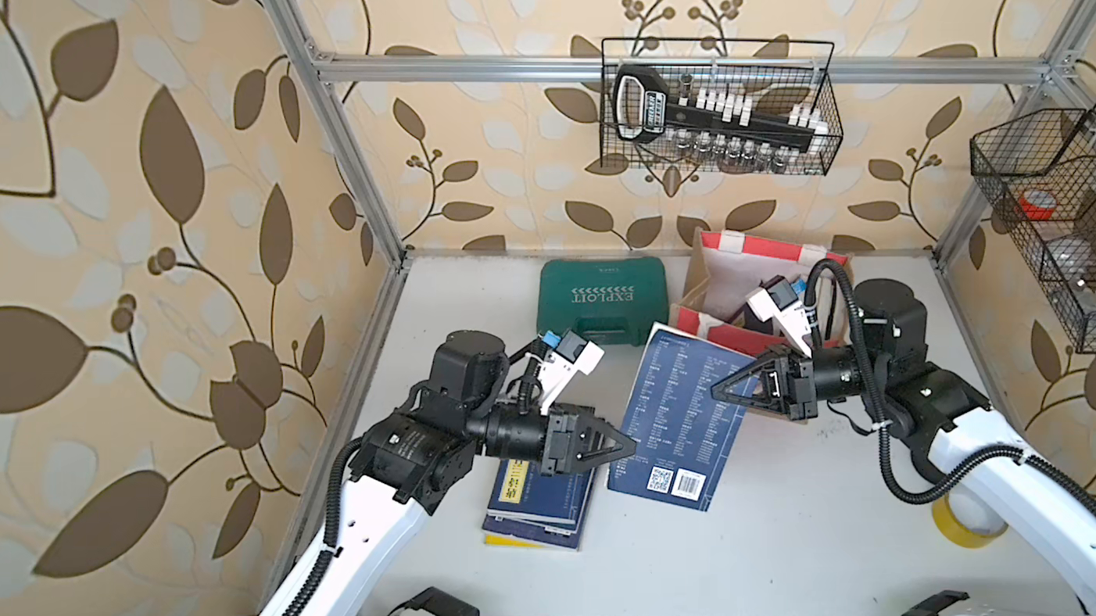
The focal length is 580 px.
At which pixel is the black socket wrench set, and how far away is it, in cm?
(653, 109), 86.7 cm
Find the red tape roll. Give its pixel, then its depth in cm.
(1036, 203), 81.5 cm
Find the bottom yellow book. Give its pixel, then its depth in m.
(503, 540), 0.840 m
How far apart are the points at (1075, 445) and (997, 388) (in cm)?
18.4
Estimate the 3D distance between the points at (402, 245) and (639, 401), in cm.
84.6
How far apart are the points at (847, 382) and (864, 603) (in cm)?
38.8
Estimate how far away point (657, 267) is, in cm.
113.0
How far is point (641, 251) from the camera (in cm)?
125.8
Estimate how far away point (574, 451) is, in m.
0.588
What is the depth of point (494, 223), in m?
1.193
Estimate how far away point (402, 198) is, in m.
1.158
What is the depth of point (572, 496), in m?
0.832
